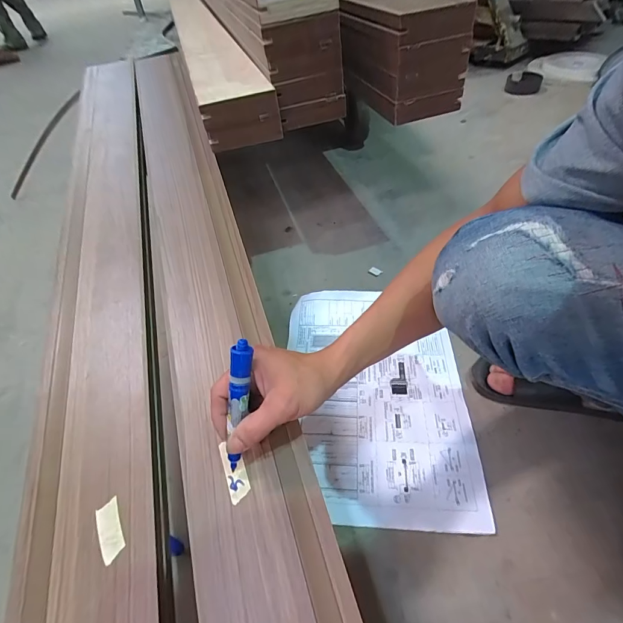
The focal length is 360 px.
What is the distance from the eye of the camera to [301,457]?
365mm

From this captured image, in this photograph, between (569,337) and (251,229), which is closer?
(569,337)

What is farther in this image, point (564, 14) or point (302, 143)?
point (564, 14)

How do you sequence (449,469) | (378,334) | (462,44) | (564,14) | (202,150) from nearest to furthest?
(378,334), (449,469), (462,44), (202,150), (564,14)

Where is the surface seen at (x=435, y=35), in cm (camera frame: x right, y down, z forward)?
(19.0, -42.4, 55.3)

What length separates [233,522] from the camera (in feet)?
1.088

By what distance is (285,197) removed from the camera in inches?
38.48

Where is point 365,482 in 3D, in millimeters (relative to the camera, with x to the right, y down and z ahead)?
(76, 241, 508)

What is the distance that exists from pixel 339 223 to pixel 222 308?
1.814 ft

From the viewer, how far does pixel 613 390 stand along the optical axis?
0.279 metres

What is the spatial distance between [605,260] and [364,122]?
1086 mm

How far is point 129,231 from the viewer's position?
1.882ft

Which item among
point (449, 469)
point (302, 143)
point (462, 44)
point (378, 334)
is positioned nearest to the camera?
point (378, 334)

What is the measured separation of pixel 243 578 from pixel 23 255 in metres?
1.003

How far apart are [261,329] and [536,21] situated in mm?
1686

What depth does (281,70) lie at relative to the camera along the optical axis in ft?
1.948

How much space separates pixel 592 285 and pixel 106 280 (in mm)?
549

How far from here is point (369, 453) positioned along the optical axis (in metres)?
0.529

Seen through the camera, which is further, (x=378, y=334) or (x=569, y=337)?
(x=378, y=334)

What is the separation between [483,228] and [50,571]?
0.466 meters

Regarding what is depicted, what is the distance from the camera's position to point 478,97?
1.335 m

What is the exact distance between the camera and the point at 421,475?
0.505 metres

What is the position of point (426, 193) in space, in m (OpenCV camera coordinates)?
(0.316, -0.325, 0.988)
